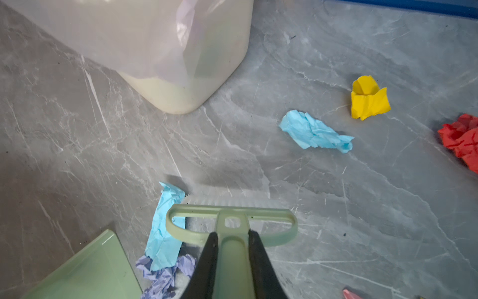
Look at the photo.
4 in: is the yellow scrap wider than that?
No.
Please report the distance between the lens and the yellow scrap. In inches, please.
8.8
